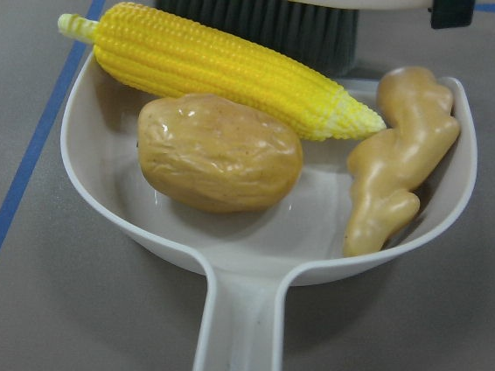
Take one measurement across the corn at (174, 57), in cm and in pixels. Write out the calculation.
Actual size ≈ 20.4 cm
Endpoints: (59, 19), (383, 127)
Apparent size = √((383 − 59)² + (127 − 19)²) = 342 px
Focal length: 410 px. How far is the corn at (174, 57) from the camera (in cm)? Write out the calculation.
Distance = focal length × actual size ÷ apparent size = 410 × 20.4 ÷ 342 = 24.5 cm
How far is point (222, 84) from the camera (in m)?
0.227
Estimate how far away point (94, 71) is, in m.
0.245
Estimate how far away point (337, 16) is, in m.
0.265
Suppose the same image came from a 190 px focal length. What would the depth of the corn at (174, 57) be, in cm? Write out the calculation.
Distance = focal length × actual size ÷ apparent size = 190 × 20.4 ÷ 342 = 11.3 cm
